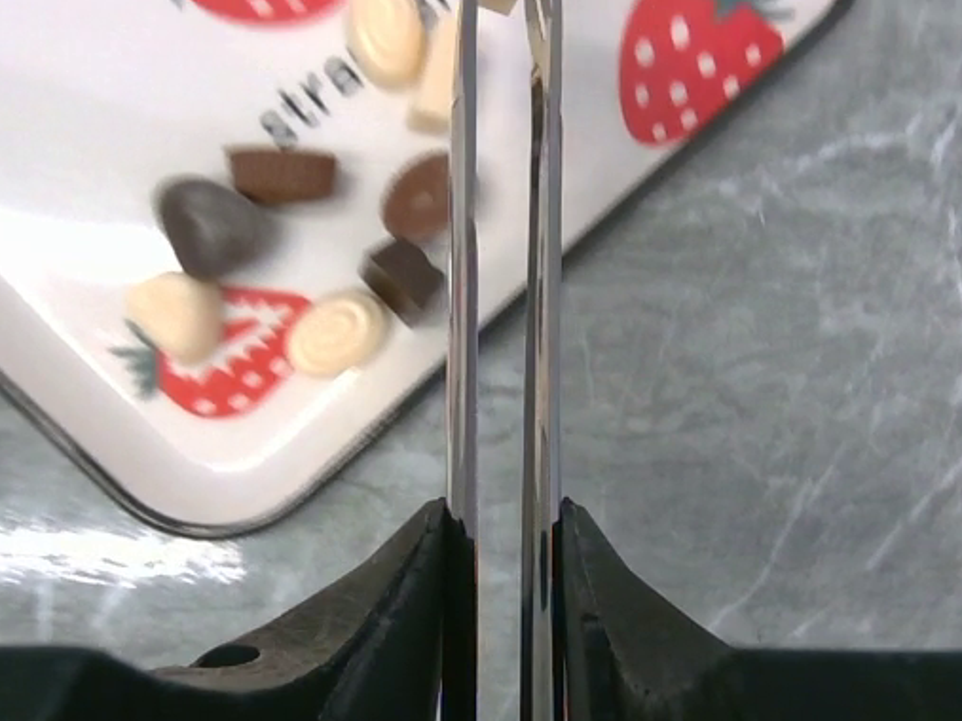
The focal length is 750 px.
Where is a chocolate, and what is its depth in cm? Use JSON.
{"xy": [207, 222], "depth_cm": 23.9}
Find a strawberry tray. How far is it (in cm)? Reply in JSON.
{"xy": [61, 150], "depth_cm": 25.1}
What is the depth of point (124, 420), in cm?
25.9
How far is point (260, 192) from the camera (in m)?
0.247
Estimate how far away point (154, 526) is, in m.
0.251
